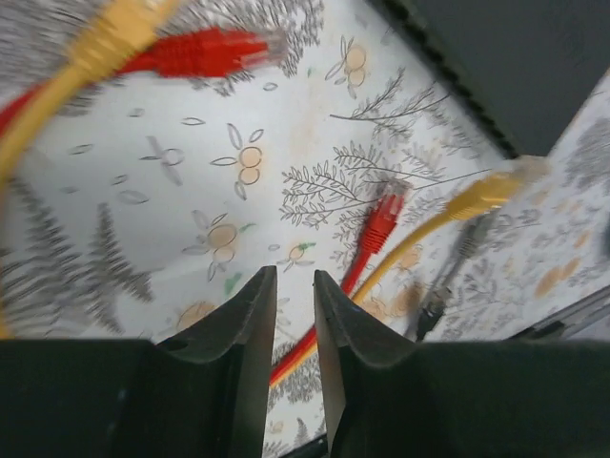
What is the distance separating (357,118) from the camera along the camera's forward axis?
17.2 centimetres

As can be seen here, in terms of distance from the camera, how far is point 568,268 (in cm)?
40.2

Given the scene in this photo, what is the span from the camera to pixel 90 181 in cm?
12.8

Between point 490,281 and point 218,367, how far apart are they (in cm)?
32.9

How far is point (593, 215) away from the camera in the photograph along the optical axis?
1.204ft

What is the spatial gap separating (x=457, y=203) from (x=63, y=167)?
0.497 feet

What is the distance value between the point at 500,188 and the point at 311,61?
9.0cm

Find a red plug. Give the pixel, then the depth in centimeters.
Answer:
[381,218], 19.9 centimeters

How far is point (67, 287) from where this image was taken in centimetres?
14.1

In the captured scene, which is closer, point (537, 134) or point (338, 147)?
point (338, 147)

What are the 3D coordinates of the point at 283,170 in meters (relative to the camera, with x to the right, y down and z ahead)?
(-0.006, -0.027, 0.165)

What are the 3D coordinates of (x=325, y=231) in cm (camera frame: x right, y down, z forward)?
(1.5, -0.1, 19.4)

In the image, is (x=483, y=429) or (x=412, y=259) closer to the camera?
(x=483, y=429)

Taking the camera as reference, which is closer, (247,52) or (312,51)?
(247,52)

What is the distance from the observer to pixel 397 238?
0.226 meters

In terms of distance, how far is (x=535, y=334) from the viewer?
0.438 m

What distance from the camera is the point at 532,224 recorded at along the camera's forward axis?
0.309m

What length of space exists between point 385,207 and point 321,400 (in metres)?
0.132
